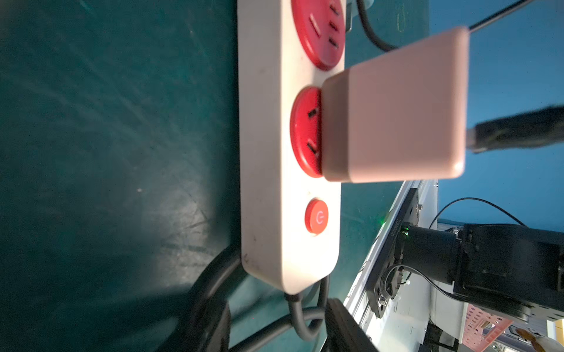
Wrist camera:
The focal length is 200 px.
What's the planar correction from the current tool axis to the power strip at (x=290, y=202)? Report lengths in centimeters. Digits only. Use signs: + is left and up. (-0.5, 4.7)
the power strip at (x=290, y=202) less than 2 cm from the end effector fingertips No.
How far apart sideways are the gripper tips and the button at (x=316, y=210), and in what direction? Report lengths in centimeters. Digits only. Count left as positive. -1.7
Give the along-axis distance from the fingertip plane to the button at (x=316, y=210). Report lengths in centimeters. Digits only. 1.2
